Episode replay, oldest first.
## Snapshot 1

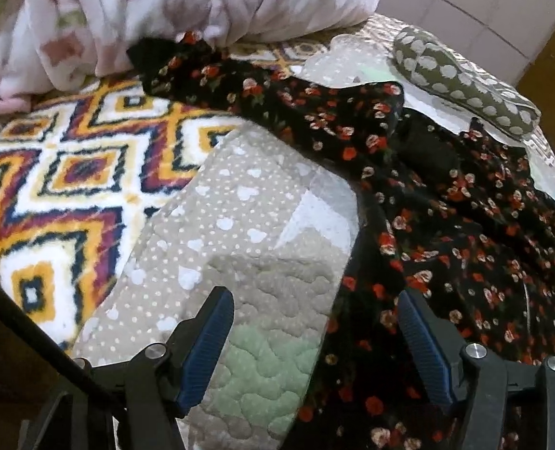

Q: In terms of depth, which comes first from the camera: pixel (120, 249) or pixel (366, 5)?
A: Going with pixel (120, 249).
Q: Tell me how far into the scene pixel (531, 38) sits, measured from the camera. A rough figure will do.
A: Its depth is about 1.17 meters.
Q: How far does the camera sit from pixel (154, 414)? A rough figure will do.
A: Pixel (154, 414) sits about 0.06 meters away.
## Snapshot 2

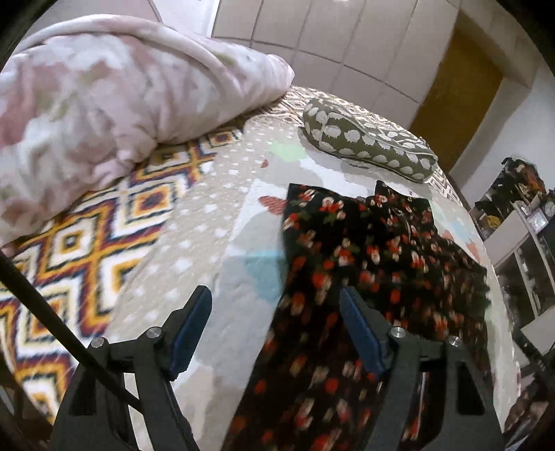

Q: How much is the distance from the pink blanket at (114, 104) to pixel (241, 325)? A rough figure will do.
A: Just about 0.33 meters.
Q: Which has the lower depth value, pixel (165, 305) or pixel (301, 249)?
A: Pixel (165, 305) is closer.
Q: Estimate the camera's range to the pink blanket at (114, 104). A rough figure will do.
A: That's 0.19 meters.
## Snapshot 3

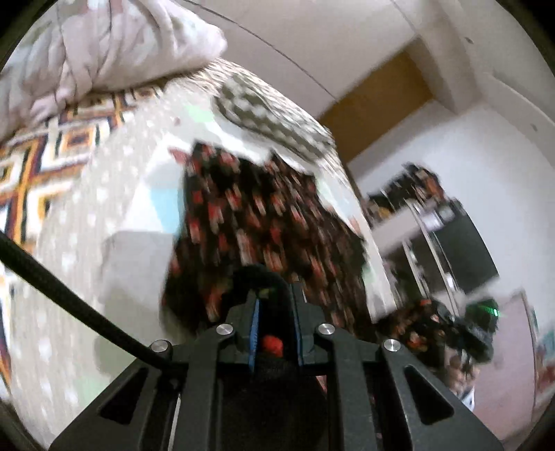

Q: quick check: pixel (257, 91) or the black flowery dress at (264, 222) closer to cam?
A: The black flowery dress at (264, 222) is the nearer one.
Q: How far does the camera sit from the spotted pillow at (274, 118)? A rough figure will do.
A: That's 0.55 meters.
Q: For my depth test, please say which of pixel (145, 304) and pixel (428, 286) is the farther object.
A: I think pixel (428, 286).
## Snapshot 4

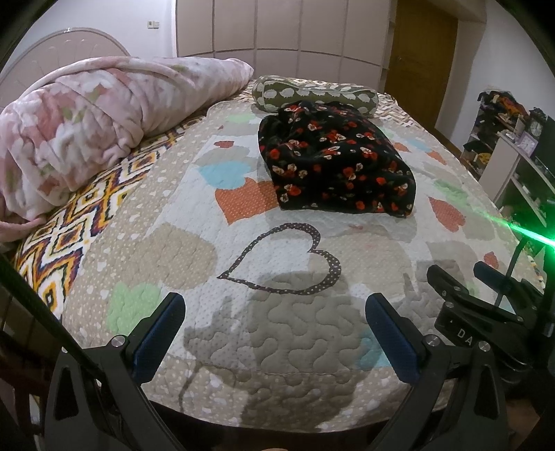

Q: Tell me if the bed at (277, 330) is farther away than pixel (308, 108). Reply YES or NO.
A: NO
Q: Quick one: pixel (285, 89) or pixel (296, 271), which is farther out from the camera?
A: That's pixel (285, 89).
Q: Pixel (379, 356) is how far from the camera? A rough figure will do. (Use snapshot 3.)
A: The depth is 0.06 meters.
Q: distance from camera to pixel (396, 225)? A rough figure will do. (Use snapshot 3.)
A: Approximately 1.83 meters.
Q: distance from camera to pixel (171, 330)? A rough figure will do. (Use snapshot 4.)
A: It's roughly 0.09 meters from the lens.
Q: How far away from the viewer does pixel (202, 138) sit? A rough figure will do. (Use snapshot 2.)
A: It's roughly 0.43 meters from the lens.
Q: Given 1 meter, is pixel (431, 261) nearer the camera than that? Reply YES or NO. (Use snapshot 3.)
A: NO
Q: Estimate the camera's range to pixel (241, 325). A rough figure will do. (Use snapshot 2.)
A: The camera is 0.20 meters from pixel (241, 325).
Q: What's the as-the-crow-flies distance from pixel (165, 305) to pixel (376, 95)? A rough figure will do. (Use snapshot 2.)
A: They're about 2.19 meters apart.
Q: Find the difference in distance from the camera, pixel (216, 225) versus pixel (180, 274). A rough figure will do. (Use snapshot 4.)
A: I'd say 0.06 meters.
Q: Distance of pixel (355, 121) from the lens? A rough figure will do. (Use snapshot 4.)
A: Roughly 0.31 meters.
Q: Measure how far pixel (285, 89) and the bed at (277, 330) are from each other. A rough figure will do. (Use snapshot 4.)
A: I'd say 0.62 meters.
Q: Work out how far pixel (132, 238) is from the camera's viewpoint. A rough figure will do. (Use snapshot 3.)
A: Somewhere near 0.21 meters.
